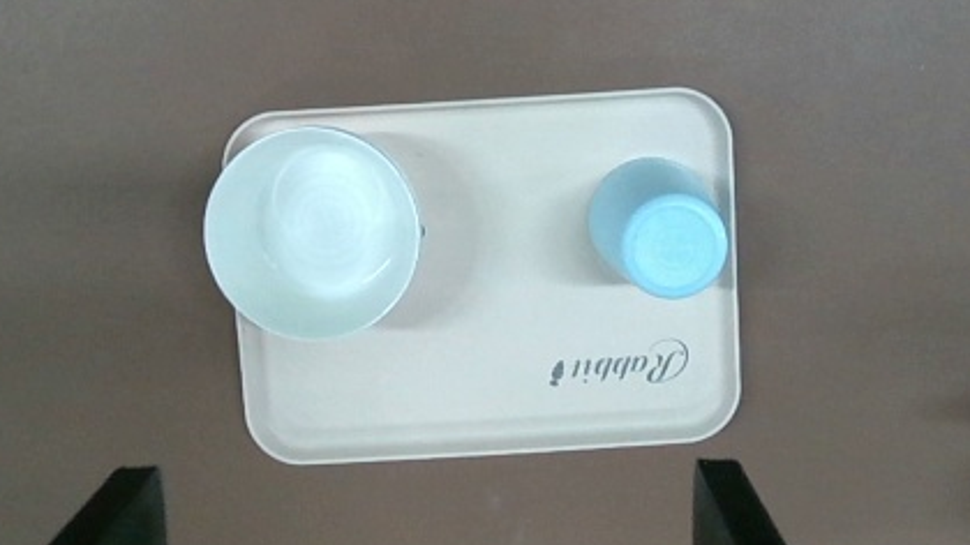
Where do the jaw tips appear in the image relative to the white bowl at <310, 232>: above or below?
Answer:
Below.
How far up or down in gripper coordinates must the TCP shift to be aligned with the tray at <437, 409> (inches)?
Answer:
Down 5.5 in.
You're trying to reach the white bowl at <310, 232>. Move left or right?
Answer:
Left.
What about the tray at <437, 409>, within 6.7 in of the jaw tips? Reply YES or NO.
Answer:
NO.
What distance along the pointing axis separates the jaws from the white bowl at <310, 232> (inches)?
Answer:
14.4 in.
